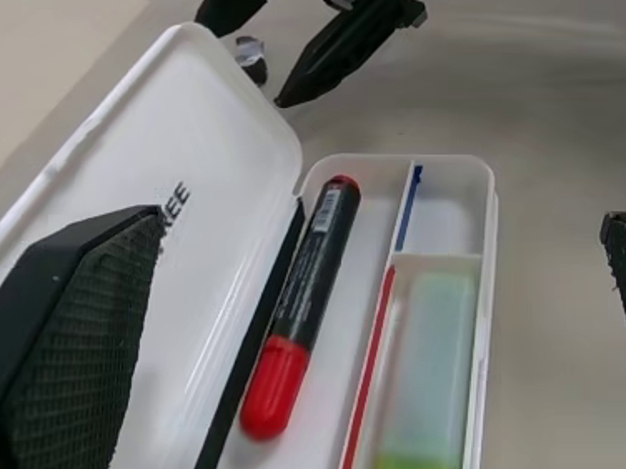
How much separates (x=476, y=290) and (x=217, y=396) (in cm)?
10.0

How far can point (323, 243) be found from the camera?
260mm

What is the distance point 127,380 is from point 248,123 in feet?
0.67

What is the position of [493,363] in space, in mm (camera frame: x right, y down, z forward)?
(62, 44, 226)

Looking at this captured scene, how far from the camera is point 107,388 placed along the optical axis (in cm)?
8.1

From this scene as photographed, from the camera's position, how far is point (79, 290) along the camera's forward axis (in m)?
0.07

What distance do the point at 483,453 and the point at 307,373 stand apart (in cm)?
6.8

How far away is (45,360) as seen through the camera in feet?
0.22

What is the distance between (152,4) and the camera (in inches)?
19.55

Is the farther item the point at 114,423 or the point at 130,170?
the point at 130,170

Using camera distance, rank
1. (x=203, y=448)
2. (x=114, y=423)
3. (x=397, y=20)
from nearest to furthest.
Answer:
1. (x=114, y=423)
2. (x=203, y=448)
3. (x=397, y=20)

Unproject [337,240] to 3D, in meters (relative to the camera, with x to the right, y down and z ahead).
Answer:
(0.010, 0.002, 0.263)

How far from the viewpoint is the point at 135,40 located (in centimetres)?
45.4

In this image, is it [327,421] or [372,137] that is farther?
[372,137]

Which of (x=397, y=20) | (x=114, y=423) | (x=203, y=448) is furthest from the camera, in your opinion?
(x=397, y=20)

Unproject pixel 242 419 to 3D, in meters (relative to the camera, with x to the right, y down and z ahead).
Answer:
(-0.023, 0.062, 0.224)

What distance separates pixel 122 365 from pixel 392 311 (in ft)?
0.55

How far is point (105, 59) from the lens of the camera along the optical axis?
441 mm

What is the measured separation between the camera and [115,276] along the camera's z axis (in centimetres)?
8.5

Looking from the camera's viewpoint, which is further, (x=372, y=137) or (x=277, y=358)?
(x=372, y=137)

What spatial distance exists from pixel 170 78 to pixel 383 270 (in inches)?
4.38

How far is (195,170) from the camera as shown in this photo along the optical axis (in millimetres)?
253

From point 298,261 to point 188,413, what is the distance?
0.07 meters
